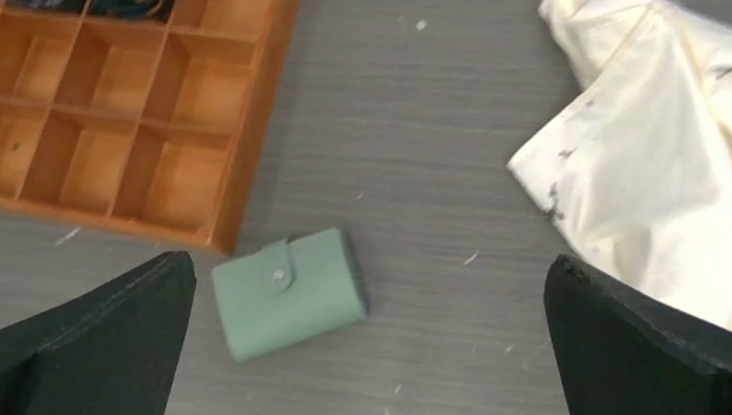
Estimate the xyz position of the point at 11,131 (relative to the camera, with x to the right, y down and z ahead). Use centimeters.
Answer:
(-32.3, -6.9, 55.8)

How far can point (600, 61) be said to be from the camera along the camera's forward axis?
1.460ft

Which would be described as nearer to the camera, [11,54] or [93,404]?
[93,404]

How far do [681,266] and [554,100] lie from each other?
0.167m

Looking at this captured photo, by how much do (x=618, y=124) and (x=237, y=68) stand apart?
320 millimetres

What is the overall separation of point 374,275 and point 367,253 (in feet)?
0.063

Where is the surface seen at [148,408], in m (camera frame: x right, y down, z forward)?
(-0.044, 0.041, 0.125)

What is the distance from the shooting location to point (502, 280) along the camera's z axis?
0.463 meters

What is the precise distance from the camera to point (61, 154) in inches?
20.83

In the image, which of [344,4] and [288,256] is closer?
[288,256]

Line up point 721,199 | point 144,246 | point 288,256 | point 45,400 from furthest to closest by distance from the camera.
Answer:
1. point 144,246
2. point 288,256
3. point 721,199
4. point 45,400

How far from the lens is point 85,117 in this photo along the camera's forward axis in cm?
51.5

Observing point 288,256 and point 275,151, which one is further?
point 275,151

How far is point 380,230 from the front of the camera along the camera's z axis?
489mm

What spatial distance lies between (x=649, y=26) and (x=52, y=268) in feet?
1.673

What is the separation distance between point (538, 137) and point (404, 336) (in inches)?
7.30

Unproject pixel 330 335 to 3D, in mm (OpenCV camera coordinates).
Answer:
(-27, 98, 472)

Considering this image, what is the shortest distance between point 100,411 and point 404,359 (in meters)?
0.372

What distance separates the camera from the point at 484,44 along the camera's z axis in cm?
52.1

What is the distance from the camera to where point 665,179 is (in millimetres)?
421

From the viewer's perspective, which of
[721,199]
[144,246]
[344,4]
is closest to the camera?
[721,199]

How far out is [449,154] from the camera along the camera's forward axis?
1.633ft

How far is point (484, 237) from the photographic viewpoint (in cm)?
47.4
